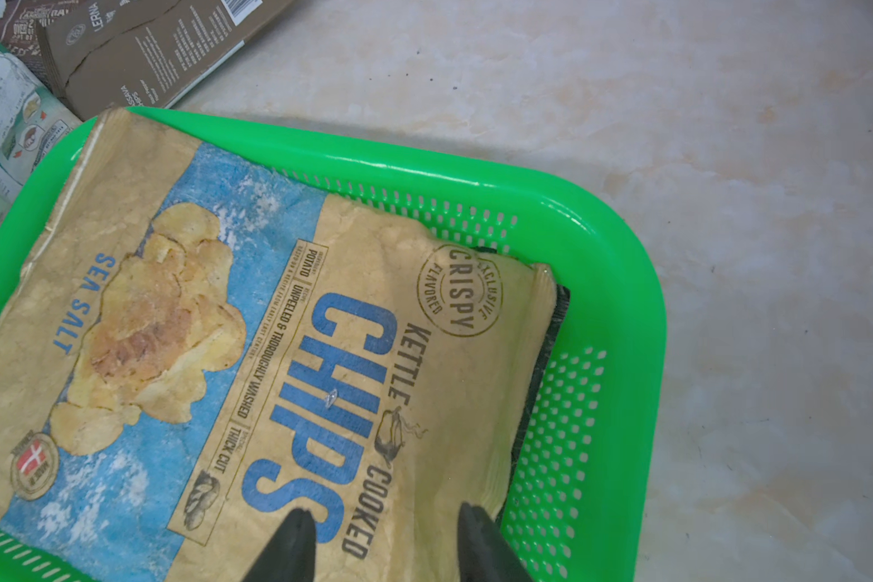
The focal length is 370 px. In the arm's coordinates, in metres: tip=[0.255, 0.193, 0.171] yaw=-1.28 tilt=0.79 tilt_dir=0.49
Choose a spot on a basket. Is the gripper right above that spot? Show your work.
Basket: at (607, 268)
Going straight down, the gripper lands at: (422, 477)
Error right in the picture ≈ 0.087 m
Error up in the picture ≈ 0.085 m
Picture right, in the arm's axes = (cos(yaw), sin(yaw)) = (cos(-1.28), sin(-1.28)) = (0.287, -0.958)
Picture up, in the arm's axes = (-sin(yaw), cos(yaw)) = (0.958, 0.287)
Move = error right × picture right + error up × picture up = 0.087 × (0.287, -0.958) + 0.085 × (0.958, 0.287) = (0.106, -0.059) m
Goal = tip + move = (0.255, 0.193) + (0.106, -0.059) = (0.361, 0.134) m
Distance to move = √(0.106² + (-0.059)²) = 0.121 m
Lined up (within 0.02 m)? 0.121 ≥ 0.02, so no
